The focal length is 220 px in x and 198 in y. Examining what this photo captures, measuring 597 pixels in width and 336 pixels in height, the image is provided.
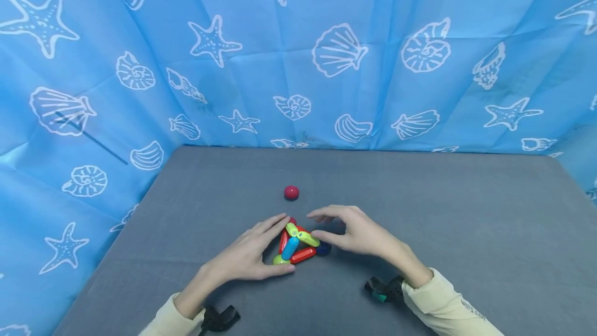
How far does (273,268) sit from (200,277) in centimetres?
11.4

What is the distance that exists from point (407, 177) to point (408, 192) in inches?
1.89

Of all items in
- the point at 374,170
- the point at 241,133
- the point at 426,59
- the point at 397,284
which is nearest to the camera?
the point at 397,284

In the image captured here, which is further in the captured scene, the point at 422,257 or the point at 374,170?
the point at 374,170

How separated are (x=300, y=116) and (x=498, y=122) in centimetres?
42.4

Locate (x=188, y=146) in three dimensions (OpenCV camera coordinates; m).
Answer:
(-0.339, -0.072, 0.706)

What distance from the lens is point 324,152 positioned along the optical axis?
2.041 ft

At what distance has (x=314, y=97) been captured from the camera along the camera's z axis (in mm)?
497

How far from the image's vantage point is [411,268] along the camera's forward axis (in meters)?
0.304

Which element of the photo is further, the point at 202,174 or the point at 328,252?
the point at 202,174

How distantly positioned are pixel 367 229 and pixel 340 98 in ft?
1.006

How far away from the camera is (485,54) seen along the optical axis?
13.93 inches

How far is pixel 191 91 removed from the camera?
1.714 feet

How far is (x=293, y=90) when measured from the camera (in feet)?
1.581

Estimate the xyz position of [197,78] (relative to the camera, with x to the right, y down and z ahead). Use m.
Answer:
(-0.216, -0.219, 0.495)

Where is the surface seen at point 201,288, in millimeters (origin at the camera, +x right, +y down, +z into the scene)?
(-139, 201, 330)

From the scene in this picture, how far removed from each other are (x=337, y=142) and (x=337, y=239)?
31.1 centimetres

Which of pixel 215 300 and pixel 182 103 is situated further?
pixel 182 103

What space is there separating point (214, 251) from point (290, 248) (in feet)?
0.588

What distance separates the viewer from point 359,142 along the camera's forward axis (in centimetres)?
57.1

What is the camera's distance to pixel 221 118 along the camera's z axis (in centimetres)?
57.7

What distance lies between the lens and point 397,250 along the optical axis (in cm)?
31.8

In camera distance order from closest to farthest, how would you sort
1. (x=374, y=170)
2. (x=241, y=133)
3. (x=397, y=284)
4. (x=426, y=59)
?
(x=397, y=284), (x=426, y=59), (x=374, y=170), (x=241, y=133)
